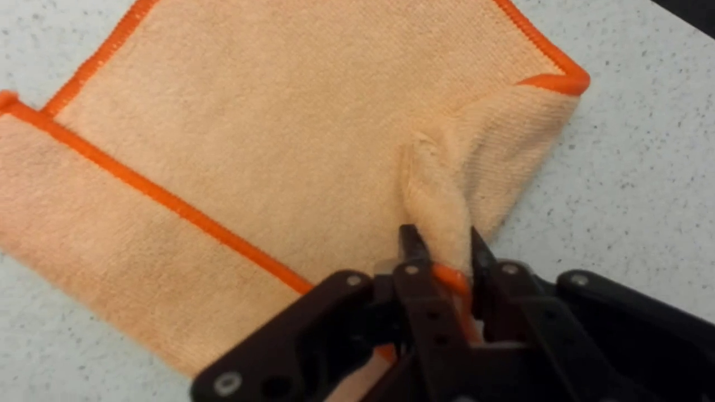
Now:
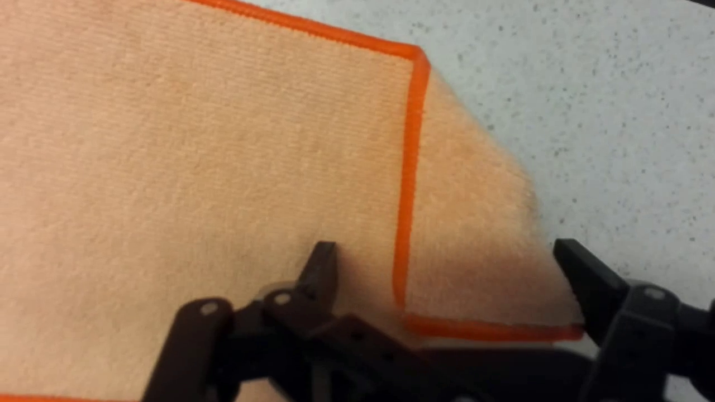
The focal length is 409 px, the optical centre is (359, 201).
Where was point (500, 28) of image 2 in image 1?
[607, 62]
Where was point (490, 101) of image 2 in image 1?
[578, 123]
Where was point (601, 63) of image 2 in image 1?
[688, 119]
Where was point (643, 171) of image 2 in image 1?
[698, 226]
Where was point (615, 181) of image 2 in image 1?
[668, 227]
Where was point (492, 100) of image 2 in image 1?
[581, 123]
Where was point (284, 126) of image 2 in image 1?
[397, 95]
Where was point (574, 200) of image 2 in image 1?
[626, 233]
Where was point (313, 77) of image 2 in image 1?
[434, 61]
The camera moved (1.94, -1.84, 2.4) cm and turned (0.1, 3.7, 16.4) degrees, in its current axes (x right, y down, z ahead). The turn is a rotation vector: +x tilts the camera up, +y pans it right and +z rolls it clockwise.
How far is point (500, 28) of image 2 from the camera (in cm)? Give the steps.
In image 1: (607, 62)
Lens distortion: small
Corrected for the turn = (607, 62) rotated by (-0.1, -3.7, -16.4) degrees = (526, 9)
Parallax in x = 526 - 500 = 26 px
Pixels from centre = 526 - 359 = 167 px
Depth = (focal length * move right - pixels from centre * move ahead) / parallax = (409 * 1.94 - 167 * 2.4) / 26 = (793.46 - 400.8) / 26 = 392.66 / 26 = 15.1 cm
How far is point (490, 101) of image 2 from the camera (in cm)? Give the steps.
In image 1: (578, 123)
Lens distortion: small
Corrected for the turn = (578, 123) rotated by (-0.1, -3.7, -16.4) degrees = (516, 73)
Parallax in y = 73 - 101 = -28 px
Pixels from centre = 73 - 201 = -128 px
Depth = (focal length * move down - pixels from centre * move ahead) / parallax = (409 * (-1.84) - (-128) * 2.4) / (-28) = (-752.56 - (-307.2)) / (-28) = -445.36 / (-28) = 15.9 cm
